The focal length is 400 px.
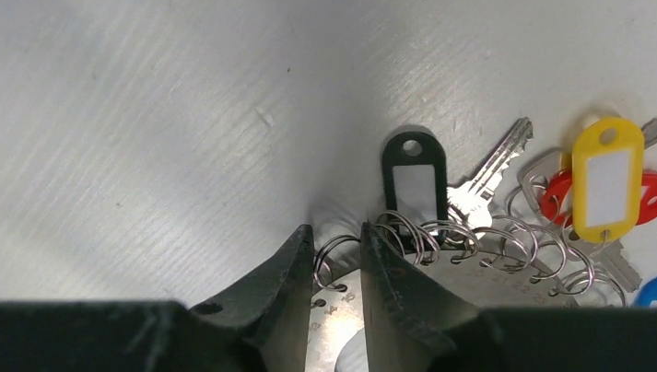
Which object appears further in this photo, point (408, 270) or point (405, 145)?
point (405, 145)

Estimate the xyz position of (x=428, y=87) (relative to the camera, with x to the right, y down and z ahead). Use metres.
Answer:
(0.033, -0.032, 0.129)

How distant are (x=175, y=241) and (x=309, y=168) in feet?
0.20

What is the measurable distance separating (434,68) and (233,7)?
0.07 metres

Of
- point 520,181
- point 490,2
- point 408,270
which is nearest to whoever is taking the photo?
point 408,270

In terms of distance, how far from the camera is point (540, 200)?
144mm

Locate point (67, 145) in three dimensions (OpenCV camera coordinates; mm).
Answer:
(-91, -14, 140)

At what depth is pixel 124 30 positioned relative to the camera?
0.404 ft

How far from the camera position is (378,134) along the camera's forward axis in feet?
0.45

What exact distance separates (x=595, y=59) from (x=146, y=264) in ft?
0.59

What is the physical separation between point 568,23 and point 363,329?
0.14 metres

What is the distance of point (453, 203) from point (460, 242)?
1.5 centimetres

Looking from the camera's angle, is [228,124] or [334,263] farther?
[334,263]

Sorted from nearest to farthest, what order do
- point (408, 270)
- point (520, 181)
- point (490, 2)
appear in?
point (408, 270) → point (490, 2) → point (520, 181)

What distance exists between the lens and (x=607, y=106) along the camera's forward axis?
0.13 m

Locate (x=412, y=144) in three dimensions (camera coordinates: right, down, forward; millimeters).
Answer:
(29, -14, 136)

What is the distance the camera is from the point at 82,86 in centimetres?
13.1

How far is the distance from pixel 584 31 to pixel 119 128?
0.15 meters

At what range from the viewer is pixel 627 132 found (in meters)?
0.12

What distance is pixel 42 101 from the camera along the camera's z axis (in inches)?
5.24

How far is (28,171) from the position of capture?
0.14 meters

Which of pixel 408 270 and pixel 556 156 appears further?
pixel 556 156

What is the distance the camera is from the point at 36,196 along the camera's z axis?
14.9 cm
